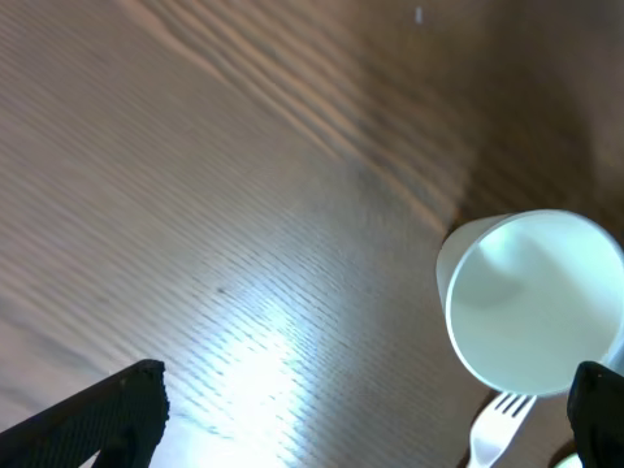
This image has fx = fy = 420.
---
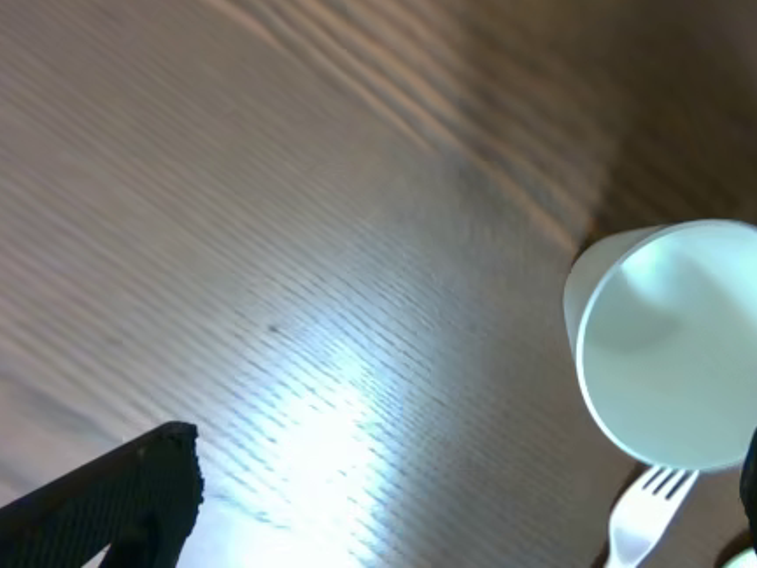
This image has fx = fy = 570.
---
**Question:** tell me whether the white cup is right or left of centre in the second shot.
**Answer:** Right

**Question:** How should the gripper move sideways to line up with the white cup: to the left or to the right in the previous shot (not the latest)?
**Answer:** Right

